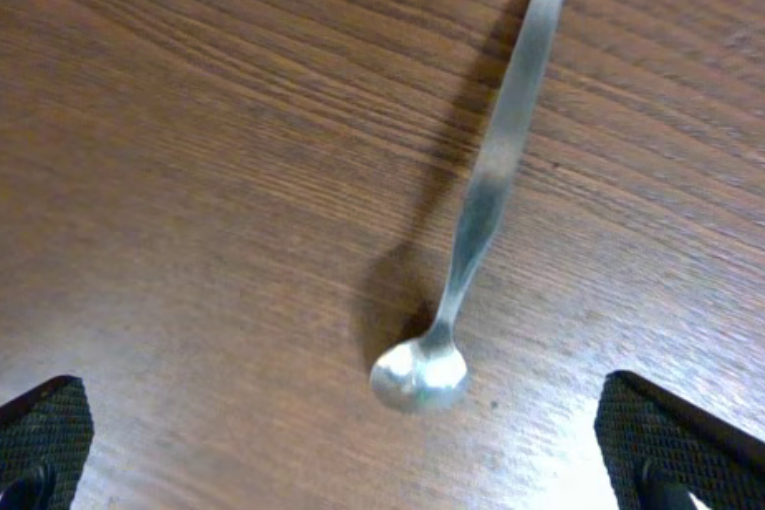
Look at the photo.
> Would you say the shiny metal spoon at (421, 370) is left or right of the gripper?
right
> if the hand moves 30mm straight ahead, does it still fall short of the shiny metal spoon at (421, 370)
yep
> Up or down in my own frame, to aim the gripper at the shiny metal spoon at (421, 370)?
down
